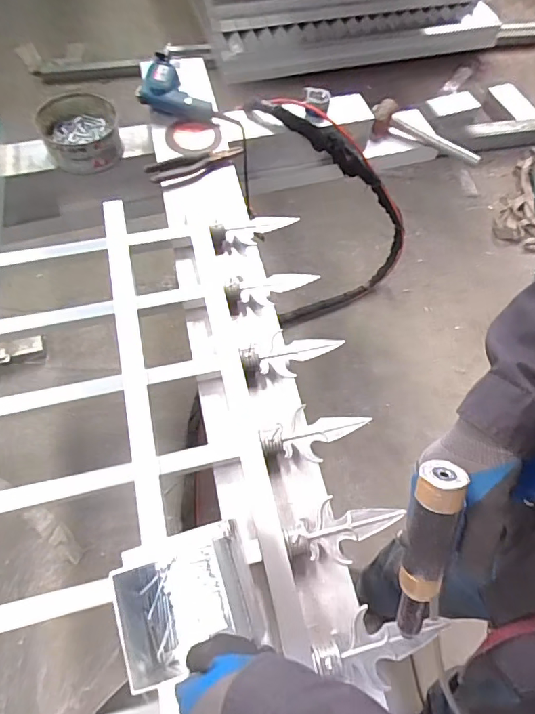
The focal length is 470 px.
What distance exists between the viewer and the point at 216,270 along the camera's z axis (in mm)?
828

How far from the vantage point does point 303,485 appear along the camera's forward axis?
2.156 ft

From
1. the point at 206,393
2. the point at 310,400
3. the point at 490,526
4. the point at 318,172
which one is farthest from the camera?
the point at 310,400

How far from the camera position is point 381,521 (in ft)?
2.02

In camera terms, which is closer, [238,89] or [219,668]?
[219,668]

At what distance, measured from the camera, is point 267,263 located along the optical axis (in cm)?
168.4

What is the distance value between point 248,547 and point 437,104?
2.30m

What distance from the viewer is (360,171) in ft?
3.99

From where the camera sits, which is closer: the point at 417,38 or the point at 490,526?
the point at 490,526

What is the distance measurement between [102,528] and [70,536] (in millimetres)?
81

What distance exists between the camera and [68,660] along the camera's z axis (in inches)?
43.19

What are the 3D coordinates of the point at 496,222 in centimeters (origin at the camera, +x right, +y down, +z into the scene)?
(89.0, -52.2, 181.7)

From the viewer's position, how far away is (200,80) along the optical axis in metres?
1.12

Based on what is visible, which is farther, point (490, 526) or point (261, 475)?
point (261, 475)

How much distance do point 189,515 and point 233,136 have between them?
97.8 cm

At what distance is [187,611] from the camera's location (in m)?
0.47

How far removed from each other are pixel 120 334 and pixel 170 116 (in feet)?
2.06

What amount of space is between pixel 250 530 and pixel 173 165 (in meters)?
0.74

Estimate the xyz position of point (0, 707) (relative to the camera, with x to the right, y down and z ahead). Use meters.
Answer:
(-0.590, 0.773, 1.033)

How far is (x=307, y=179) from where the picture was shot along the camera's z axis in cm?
123.7

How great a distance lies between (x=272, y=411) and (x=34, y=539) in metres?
0.89

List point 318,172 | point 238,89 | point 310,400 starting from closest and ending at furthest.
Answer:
point 318,172
point 310,400
point 238,89

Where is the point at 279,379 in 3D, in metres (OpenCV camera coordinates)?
(0.019, 0.035, 0.731)
